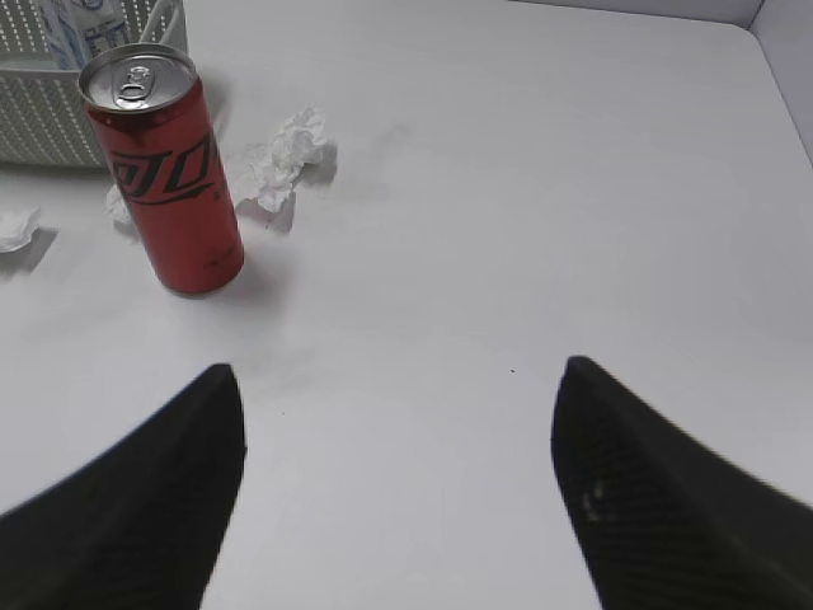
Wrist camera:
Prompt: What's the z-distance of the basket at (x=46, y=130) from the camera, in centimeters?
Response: 40.7cm

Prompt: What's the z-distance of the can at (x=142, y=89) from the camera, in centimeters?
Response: 28.7cm

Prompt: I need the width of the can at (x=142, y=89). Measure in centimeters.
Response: 5.3cm

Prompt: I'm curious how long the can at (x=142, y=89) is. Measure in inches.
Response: 5.6in

